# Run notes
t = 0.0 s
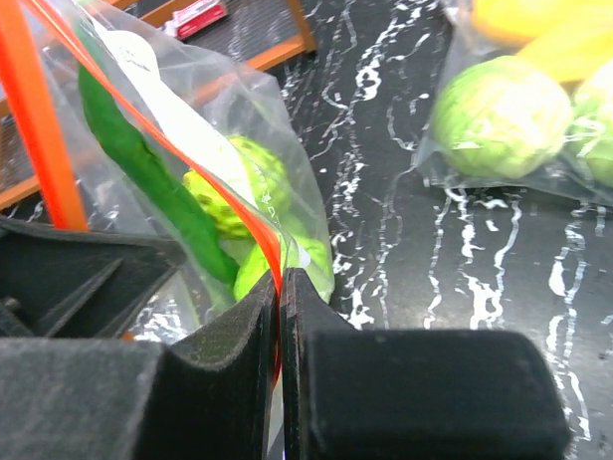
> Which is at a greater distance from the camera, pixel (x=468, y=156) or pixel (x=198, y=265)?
pixel (x=468, y=156)
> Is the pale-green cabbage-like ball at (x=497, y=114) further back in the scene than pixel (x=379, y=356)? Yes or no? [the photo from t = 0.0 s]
Yes
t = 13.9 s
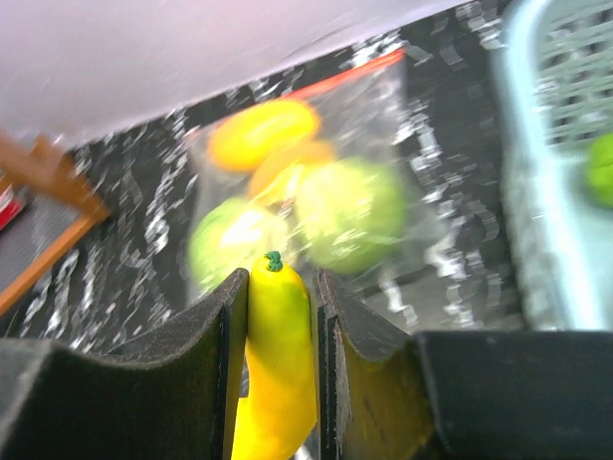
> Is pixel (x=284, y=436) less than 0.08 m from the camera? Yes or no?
No
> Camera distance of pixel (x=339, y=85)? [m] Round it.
0.44
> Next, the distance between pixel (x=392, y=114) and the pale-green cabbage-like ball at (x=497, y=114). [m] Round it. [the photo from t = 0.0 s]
0.14
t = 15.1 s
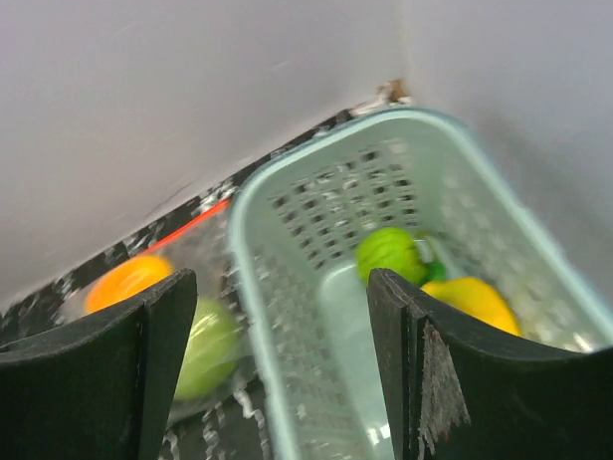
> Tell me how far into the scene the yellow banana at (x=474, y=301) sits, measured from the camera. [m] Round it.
0.34
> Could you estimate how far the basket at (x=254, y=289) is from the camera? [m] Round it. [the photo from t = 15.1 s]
0.28
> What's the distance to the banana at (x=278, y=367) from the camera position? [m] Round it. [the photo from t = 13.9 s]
0.14
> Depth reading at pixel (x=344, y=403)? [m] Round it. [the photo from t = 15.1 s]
0.36
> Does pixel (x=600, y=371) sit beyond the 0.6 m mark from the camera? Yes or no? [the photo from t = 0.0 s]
No
